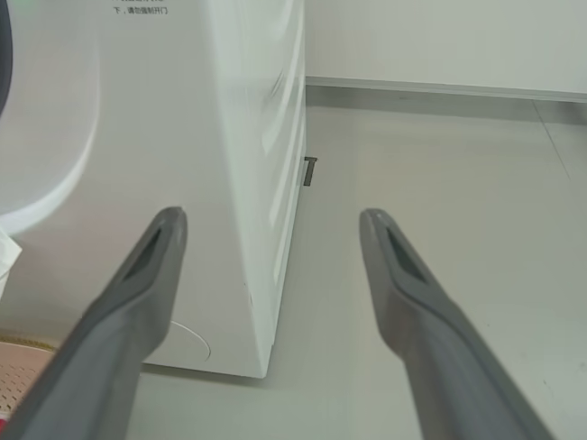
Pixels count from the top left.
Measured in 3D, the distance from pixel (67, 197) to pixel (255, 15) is 18.3 centimetres.
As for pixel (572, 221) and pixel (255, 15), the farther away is pixel (572, 221).
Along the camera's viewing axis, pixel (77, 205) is 30.5 centimetres out.
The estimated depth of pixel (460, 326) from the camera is 7.8 centimetres.
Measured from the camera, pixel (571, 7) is 69.3 centimetres away.
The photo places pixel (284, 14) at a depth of 41.0 centimetres.
